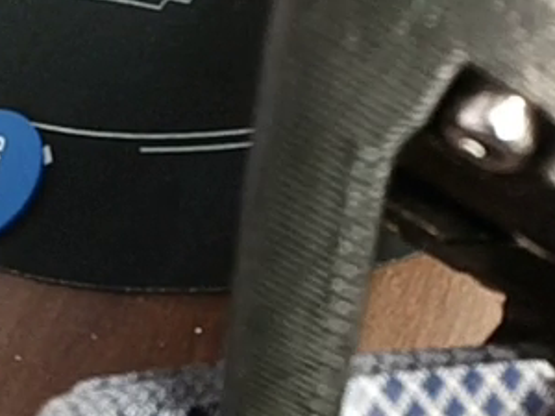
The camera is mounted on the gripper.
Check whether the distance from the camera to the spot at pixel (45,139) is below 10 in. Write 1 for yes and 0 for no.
1
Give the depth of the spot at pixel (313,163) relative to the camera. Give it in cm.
4.2 cm.
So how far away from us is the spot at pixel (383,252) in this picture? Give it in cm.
18.1 cm.
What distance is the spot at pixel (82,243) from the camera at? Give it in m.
0.188 m.
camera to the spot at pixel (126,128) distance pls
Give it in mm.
203 mm.
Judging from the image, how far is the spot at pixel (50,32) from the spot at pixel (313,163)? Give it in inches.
8.3 in.
